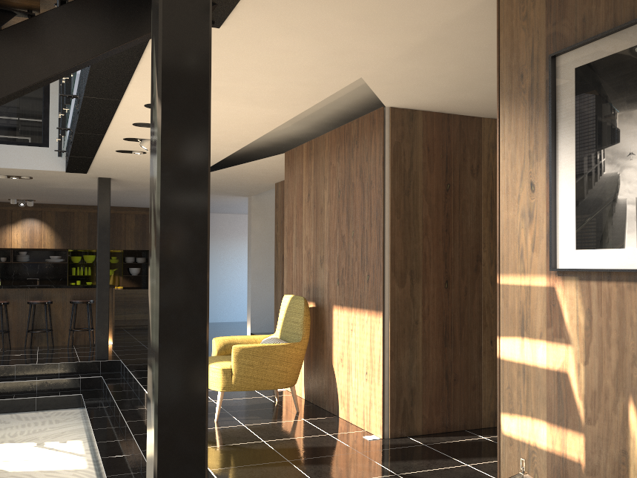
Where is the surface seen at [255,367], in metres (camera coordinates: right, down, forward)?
(-0.57, 1.17, 5.95)

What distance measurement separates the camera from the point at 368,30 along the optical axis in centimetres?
367

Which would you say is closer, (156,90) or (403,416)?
(156,90)

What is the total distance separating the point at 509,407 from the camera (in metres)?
3.01

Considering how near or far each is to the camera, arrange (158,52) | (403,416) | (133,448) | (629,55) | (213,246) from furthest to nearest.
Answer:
1. (213,246)
2. (133,448)
3. (403,416)
4. (629,55)
5. (158,52)

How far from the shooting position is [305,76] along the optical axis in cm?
456

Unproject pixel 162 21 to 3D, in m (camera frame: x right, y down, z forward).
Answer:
(-0.52, -0.73, 2.21)

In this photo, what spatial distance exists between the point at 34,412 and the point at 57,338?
2.85 m

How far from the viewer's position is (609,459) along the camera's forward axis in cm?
248

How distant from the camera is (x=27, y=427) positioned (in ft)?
25.7

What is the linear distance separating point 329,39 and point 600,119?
1778 millimetres

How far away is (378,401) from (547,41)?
3338mm

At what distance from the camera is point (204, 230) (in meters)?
2.24

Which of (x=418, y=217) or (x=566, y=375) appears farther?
(x=418, y=217)

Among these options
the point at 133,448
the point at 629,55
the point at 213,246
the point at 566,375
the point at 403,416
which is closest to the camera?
the point at 629,55

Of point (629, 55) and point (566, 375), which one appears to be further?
point (566, 375)

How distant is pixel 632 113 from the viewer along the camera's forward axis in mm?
2391

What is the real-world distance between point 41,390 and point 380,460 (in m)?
6.05

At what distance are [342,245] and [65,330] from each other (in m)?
7.22

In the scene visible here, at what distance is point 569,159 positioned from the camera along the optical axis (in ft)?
8.79

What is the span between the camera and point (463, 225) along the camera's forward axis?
5.62 metres

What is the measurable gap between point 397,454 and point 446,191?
218 centimetres

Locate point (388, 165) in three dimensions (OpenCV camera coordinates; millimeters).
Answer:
(576, -597, 5385)
